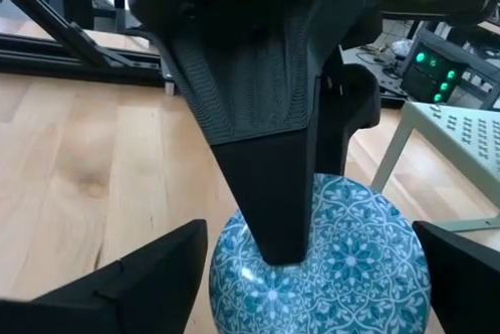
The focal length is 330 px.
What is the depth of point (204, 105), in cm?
8.0
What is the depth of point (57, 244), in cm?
23.3
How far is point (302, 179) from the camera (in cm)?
8.2
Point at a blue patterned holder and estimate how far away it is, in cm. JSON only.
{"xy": [335, 308], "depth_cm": 8.2}
